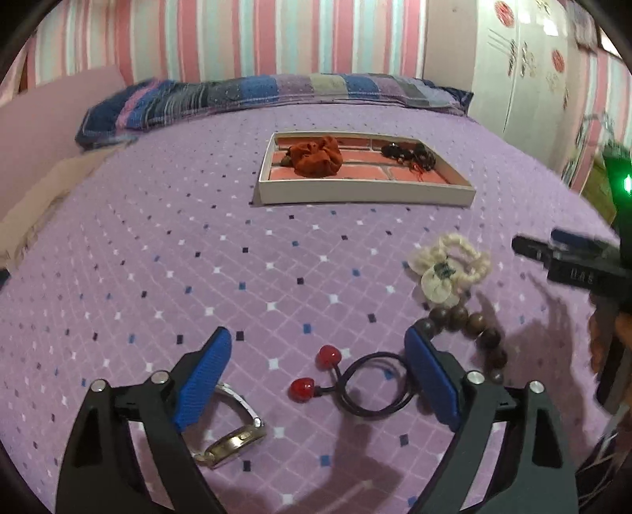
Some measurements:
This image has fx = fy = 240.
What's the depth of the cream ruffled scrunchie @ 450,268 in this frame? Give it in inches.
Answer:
8.1
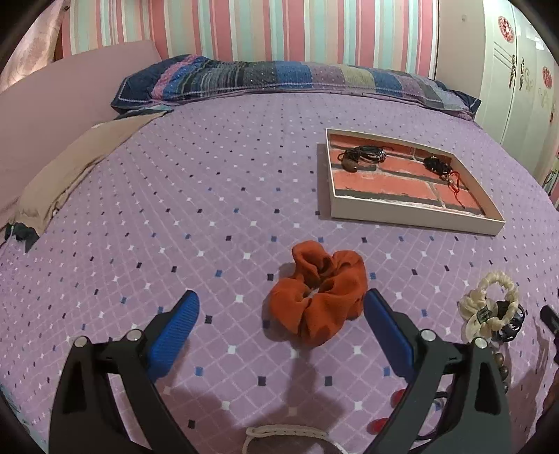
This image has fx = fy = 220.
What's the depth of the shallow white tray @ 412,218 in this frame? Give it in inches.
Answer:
9.8
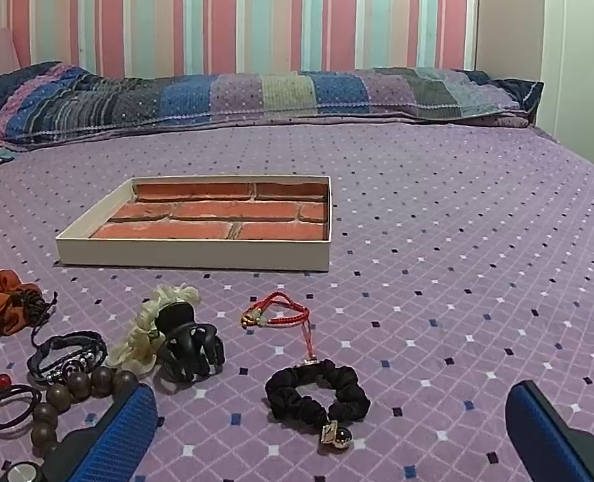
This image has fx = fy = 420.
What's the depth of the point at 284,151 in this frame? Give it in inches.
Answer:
38.2
